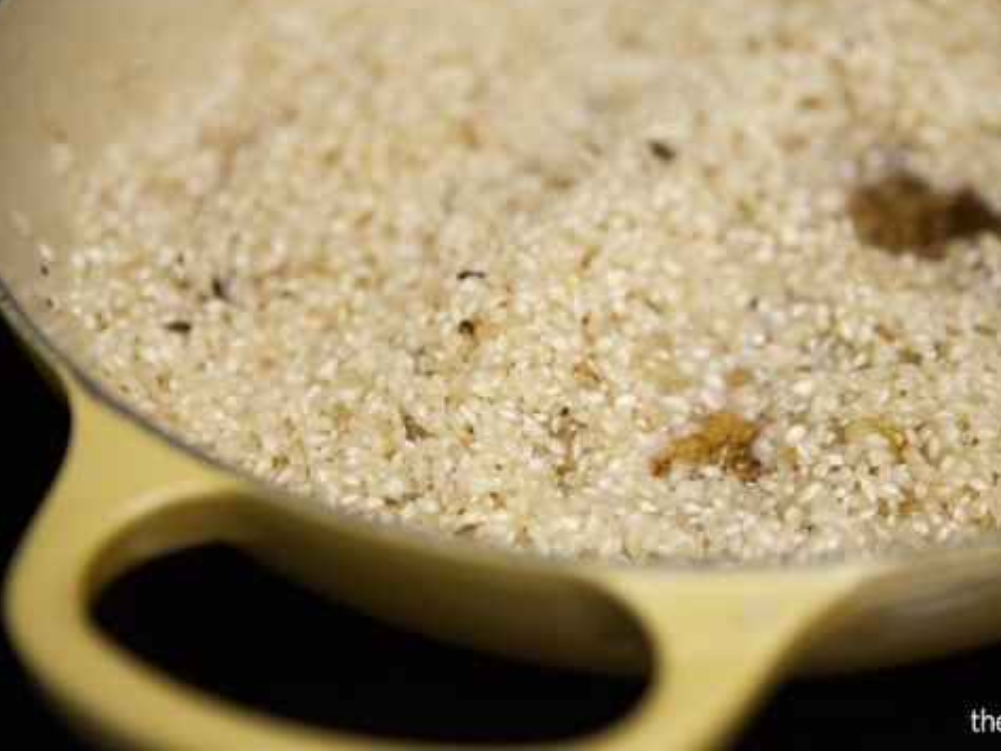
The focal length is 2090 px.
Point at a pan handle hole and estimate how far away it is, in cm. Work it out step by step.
Location: (341, 661)
Endpoints: (100, 598), (615, 720)
Size in pixels = √((615 - 100)² + (720 - 598)²) = 529 px
Physical size ≈ 9.0 cm
Distance from the camera = focal length · physical size / size in pixels = 2090 · 9.0 / 529 = 35.6 cm
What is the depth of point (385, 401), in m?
0.366
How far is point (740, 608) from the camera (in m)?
0.290
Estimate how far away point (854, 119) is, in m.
0.434
